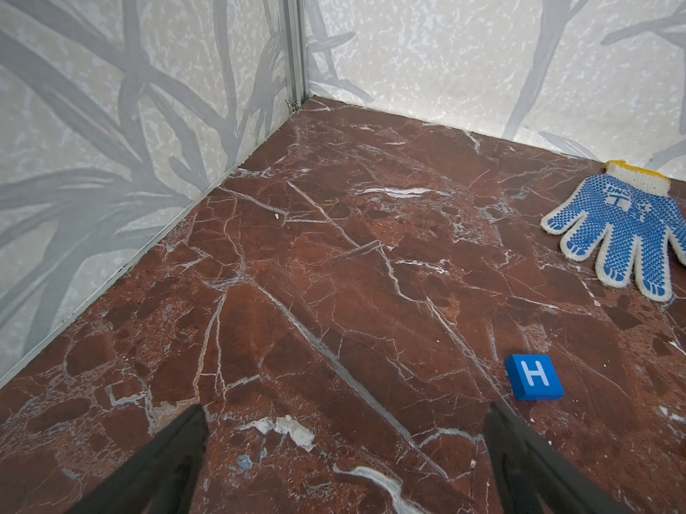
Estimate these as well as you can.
How far left/right must the TCP travel to sit in line with the blue cube in metres? Tell me briefly.
Best guess: 0.149 m right.
right shift needed to reach the glove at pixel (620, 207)?
yes
Does the TCP fall short of the glove after 0.4 m along its heading?
no
how far ahead of the gripper tips is the blue cube along its axis
(Unit: metres) Tell me briefly.
Around 0.100 m to go.
